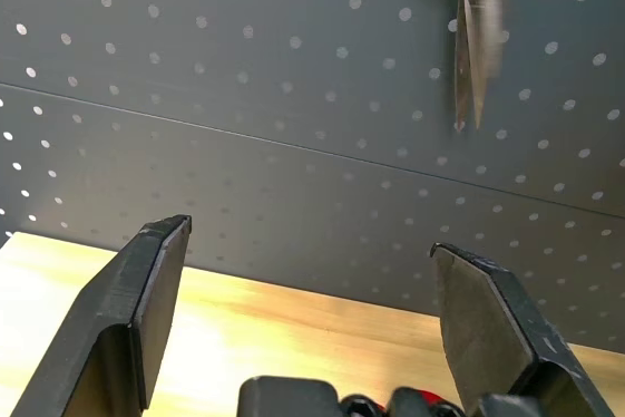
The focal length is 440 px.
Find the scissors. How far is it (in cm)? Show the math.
Pixel: (478, 50)
Edge pixels: (456, 39), (502, 44)
Size in the image = √((502 − 456)² + (44 − 39)²) = 46 px
Real size ≈ 2.2 cm
Distance from the camera = focal length × real size / size in the image = 440 × 2.2 / 46 = 21.0 cm
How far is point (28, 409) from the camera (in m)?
0.062
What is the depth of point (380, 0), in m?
0.199
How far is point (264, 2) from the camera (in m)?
0.205
